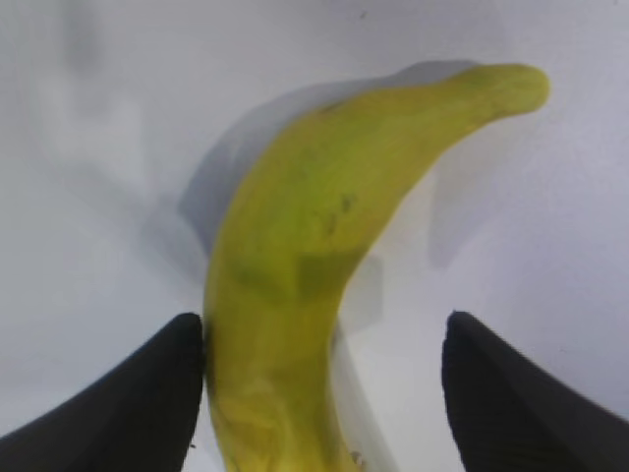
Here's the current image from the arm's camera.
Is the point at column 508, row 421 less than 20cm out from the lens? True or false?
=> True
Is the point at column 373, row 25 further back in the scene than the banana at column 314, row 256? True or false?
=> True
Let me know the depth of the point at column 349, row 350. Give it in centimetres.
=> 15.6cm
camera to the point at column 509, row 199 distance pls
Give it in centimetres.
=> 14.2cm
Find the distance between the point at column 318, row 45 and the camera. Give it in centimetres.
=> 13.1cm
